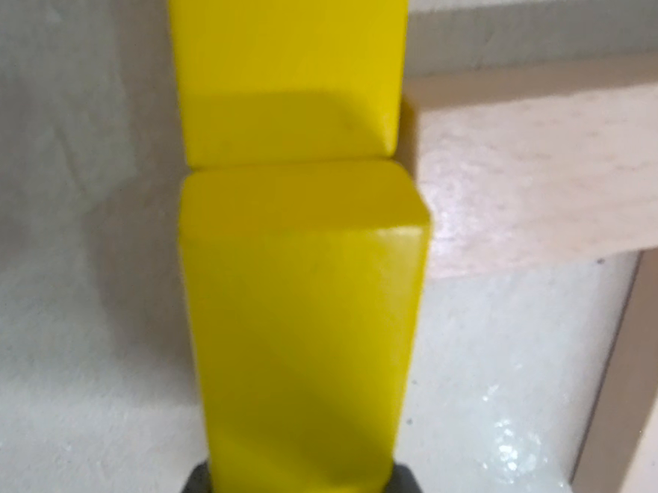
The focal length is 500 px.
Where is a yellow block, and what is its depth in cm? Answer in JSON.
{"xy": [308, 239], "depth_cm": 6.6}
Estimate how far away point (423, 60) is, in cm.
8.2
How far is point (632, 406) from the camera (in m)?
0.120
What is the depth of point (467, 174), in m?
0.078
